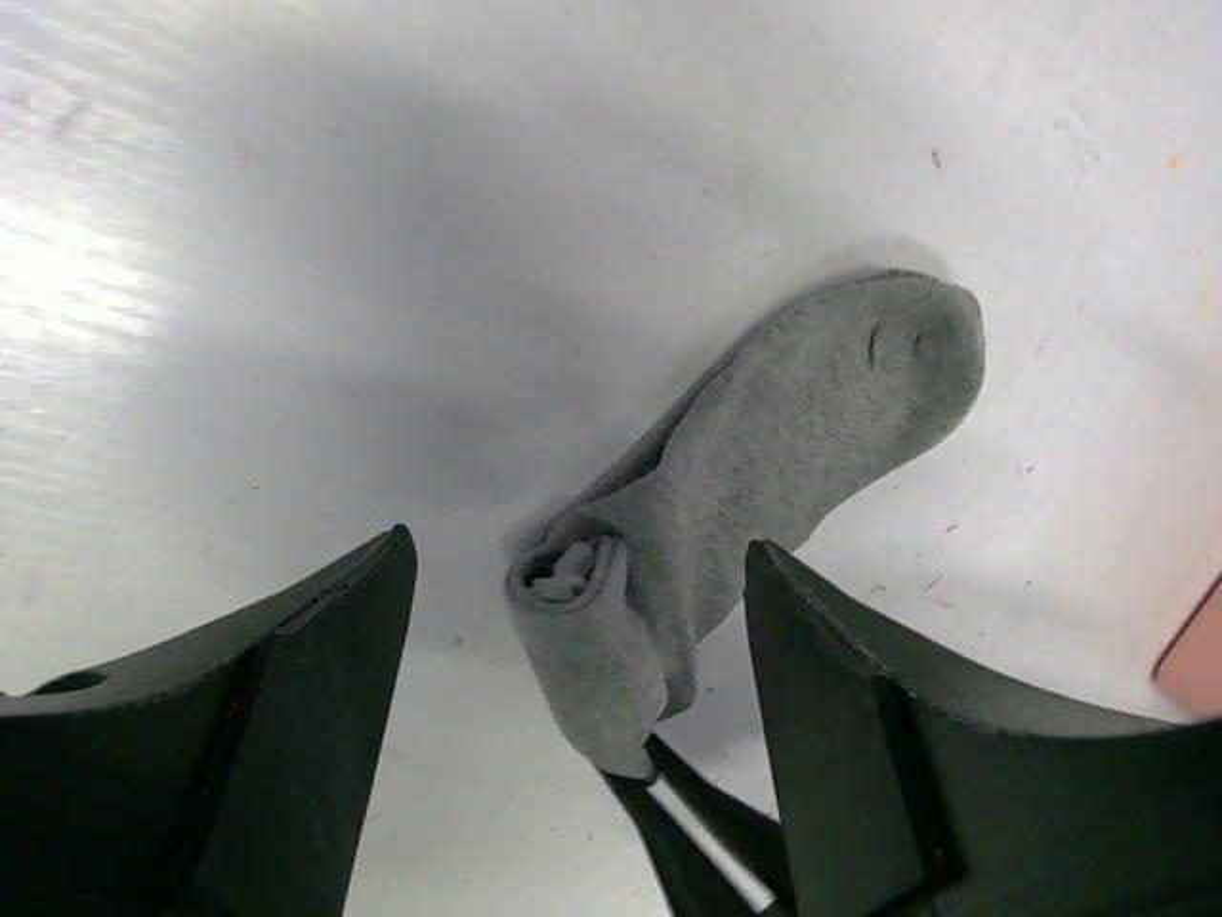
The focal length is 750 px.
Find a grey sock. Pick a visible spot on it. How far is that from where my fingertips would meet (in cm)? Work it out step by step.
Where the fingertips would meet: at (578, 552), depth ~ 14.9 cm
Grey sock: at (802, 421), depth ~ 24.2 cm
Forward = object depth - fingertip depth = 24.2 - 14.9 = 9.3 cm
Right of the fingertips ~ 6.9 cm
Down from the fingertips ~ -3.1 cm
Straight-line distance = sqrt(forward**2 + right**2 + down**2) = sqrt(9.3**2 + 6.9**2 + (-3.1)**2) = 12.0 cm
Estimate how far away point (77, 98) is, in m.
0.145
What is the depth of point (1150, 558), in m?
0.374
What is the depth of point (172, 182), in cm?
15.6
